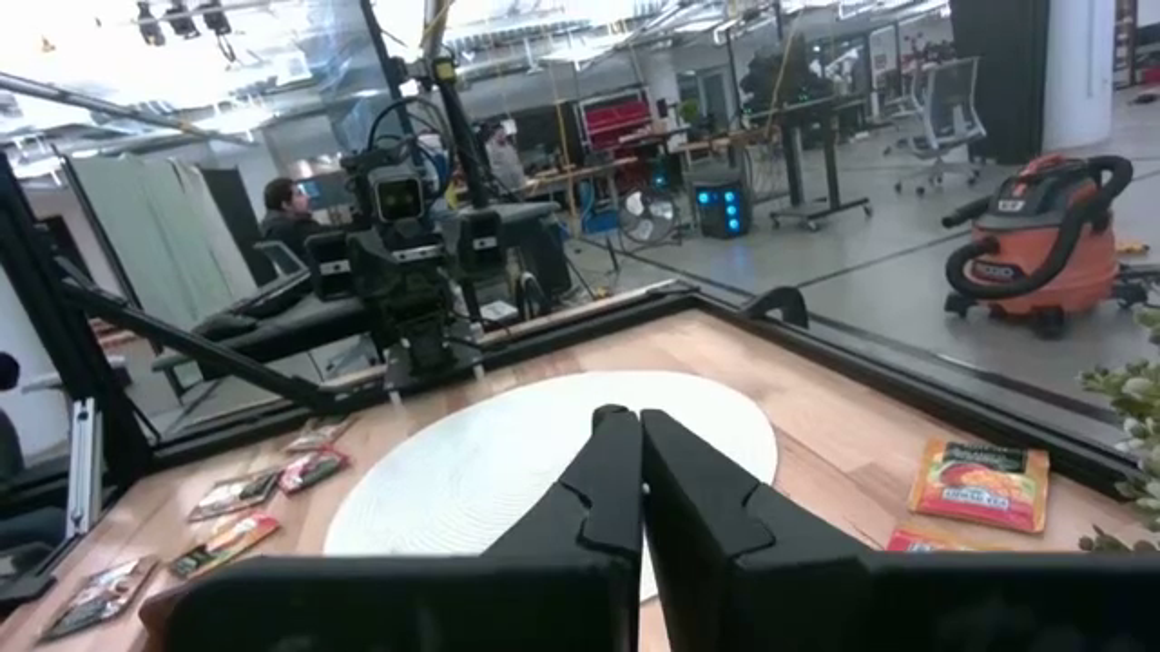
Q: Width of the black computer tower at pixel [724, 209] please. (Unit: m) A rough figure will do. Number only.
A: 0.41
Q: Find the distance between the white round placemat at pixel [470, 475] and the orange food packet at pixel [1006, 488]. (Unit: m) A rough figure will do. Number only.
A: 0.39
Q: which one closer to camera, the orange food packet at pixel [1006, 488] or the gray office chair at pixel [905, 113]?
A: orange food packet
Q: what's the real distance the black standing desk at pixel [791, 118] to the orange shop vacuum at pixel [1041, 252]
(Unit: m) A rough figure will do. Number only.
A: 2.10
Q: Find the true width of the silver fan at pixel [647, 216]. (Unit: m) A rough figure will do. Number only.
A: 0.43
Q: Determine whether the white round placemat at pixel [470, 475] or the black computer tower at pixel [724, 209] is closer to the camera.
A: white round placemat
